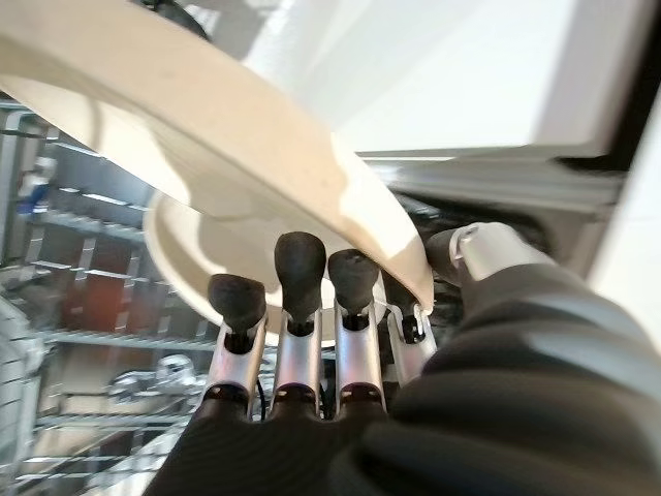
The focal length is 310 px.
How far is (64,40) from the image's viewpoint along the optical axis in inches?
2.31

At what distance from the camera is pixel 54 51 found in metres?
0.059

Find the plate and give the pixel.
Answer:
(208,115)

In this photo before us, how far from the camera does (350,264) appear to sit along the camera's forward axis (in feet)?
0.283
